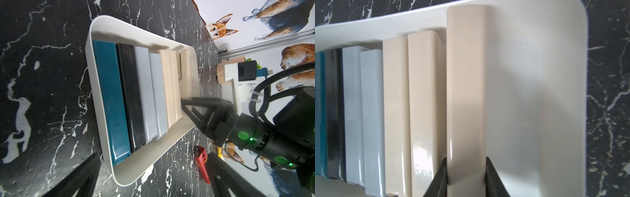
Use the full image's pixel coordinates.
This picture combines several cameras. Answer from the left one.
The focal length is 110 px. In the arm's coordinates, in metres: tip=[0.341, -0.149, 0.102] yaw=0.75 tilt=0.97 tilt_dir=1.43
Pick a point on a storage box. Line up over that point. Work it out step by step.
Storage box: at (136, 171)
Where the gripper would land: (119, 143)
Gap right in the image: about 0.027 m
Gap up in the image: about -0.040 m
Image right, in the arm's axes = (cos(yaw), sin(yaw)) = (cos(0.75), sin(0.75)) = (0.732, 0.682)
Image up, in the arm's axes = (-sin(yaw), cos(yaw)) = (-0.682, 0.732)
Move = gap right * image right + gap up * image up = 0.027 * (0.732, 0.682) + (-0.040) * (-0.682, 0.732) = (0.047, -0.011) m
Target = tip + move = (0.341, -0.149) + (0.047, -0.011) = (0.388, -0.160) m
Length of the move = sqrt(0.047^2 + (-0.011)^2) = 0.048 m
Lined up before moving (within 0.02 m)? 0.048 >= 0.02, so no
